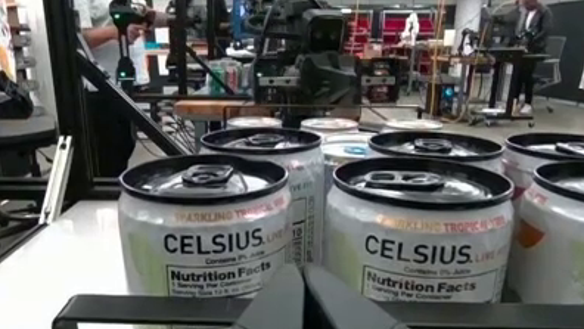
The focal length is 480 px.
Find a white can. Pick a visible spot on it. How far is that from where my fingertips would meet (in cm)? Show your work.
Where the fingertips would meet: pixel (295, 295), depth ≈ 10.9 cm
White can: pixel (419, 213), depth ≈ 13.3 cm
Ahead = object depth - fingertip depth = 13.3 - 10.9 = 2.4 cm
Right of the fingertips ≈ 3.7 cm
Down from the fingertips ≈ -1.9 cm
Distance = sqrt(ahead^2 + right^2 + down^2) = sqrt(2.4^2 + 3.7^2 + (-1.9)^2) = 4.8 cm
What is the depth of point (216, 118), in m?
2.14
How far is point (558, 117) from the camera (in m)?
5.13
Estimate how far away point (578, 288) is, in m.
0.14
